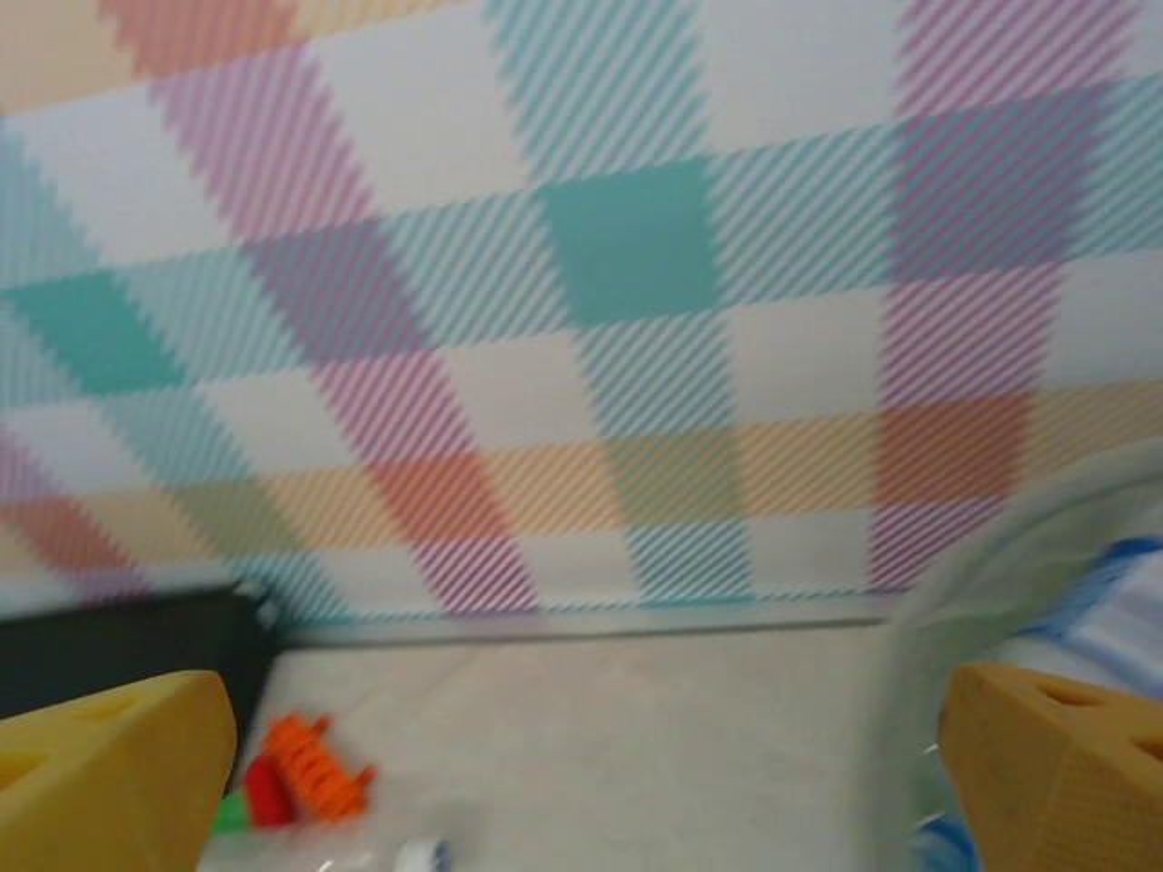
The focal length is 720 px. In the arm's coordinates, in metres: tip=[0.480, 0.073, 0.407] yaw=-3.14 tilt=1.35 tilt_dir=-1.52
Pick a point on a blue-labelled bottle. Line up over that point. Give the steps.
Blue-labelled bottle: pixel (1109, 602)
Where the gripper would land: below the image
Error right in the image ~ 0.121 m
Error up in the image ~ 0.066 m
Image right, in the arm's axes = (cos(yaw), sin(yaw)) = (cos(-3.14), sin(-3.14)) = (-1.000, -0.002)
Image up, in the arm's axes = (-sin(yaw), cos(yaw)) = (0.002, -1.000)
Move = error right * image right + error up * image up = 0.121 * (-1.000, -0.002) + 0.066 * (0.002, -1.000) = (-0.121, -0.066) m
Goal = tip + move = (0.480, 0.073) + (-0.121, -0.066) = (0.359, 0.007) m
Distance to move = sqrt((-0.121)**2 + (-0.066)**2) = 0.138 m
Lined up before the move (within 0.02 m)? 0.138 >= 0.02, so no
